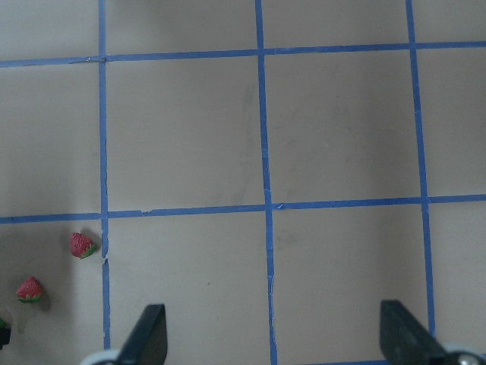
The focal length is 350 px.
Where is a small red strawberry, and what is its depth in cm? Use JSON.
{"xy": [29, 292], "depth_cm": 49.2}
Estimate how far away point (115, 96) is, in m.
0.53
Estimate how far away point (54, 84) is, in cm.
53.4
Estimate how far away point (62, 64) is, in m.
0.54
